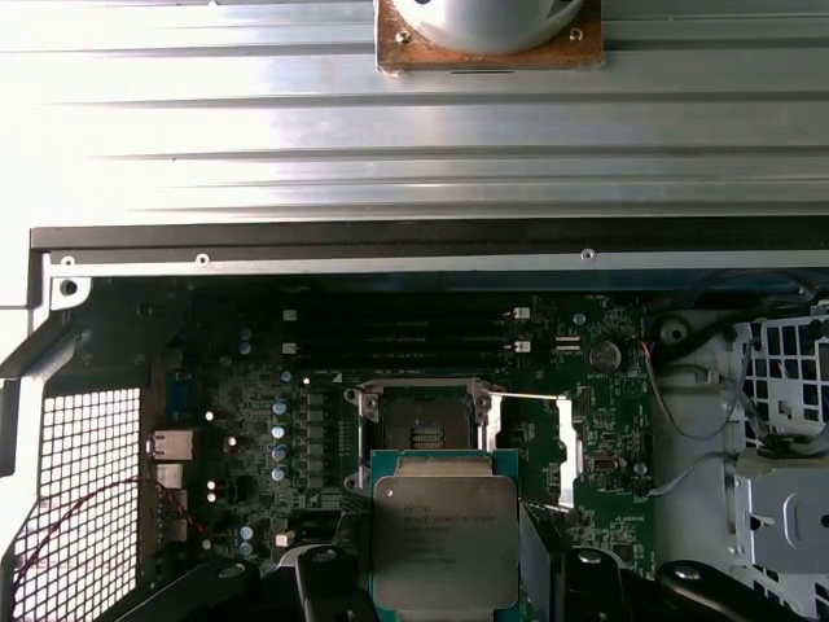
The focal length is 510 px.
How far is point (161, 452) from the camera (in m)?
0.297
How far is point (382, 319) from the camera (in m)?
0.329
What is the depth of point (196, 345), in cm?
33.1
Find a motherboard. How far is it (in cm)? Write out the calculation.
Location: (294, 388)
Edges: (186, 430), (650, 436)
Size in the image = sqrt((650 - 186)^2 + (436 - 430)^2) = 464 px
Physical size ≈ 28.4 cm
Distance from the camera = focal length * physical size / size in the image = 510 * 28.4 / 464 = 31.2 cm
